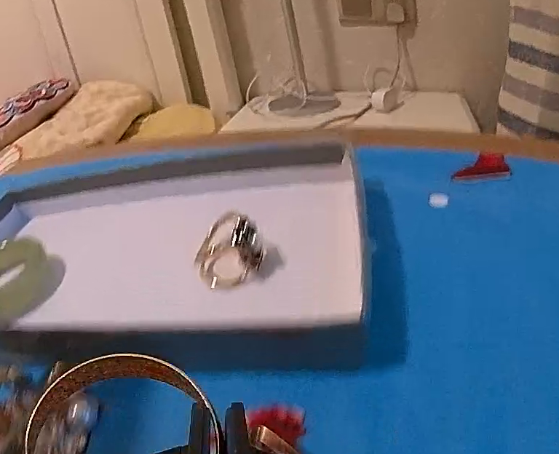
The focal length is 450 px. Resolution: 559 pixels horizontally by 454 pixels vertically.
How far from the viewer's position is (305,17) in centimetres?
97.0

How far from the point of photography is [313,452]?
153 mm

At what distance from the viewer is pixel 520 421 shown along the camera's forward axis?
0.149m

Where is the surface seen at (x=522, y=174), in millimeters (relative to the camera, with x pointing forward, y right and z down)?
(307, 187, -47)

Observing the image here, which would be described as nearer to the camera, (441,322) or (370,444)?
(370,444)

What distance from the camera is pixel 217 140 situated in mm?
426

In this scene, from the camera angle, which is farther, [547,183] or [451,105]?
[451,105]

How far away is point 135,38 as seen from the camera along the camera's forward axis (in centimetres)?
103.9

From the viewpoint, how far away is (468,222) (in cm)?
26.2

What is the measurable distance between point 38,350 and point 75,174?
253 millimetres

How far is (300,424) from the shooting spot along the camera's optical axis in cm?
16.4

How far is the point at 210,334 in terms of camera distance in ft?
0.574

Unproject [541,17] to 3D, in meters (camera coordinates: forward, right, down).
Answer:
(0.563, 0.418, -0.344)

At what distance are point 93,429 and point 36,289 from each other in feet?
0.403

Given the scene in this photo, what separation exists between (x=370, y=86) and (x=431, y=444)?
982 millimetres

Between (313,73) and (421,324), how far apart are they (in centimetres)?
93.5

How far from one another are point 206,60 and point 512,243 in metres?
0.936

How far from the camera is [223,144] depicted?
0.412 m

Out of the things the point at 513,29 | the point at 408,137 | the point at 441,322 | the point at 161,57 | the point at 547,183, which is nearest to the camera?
the point at 441,322

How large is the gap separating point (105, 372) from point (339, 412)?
92mm

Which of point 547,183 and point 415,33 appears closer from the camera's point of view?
point 547,183

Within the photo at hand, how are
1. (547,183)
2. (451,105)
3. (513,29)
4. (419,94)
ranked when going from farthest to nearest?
(419,94)
(451,105)
(513,29)
(547,183)

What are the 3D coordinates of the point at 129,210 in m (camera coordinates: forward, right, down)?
(0.328, -0.112, -0.014)
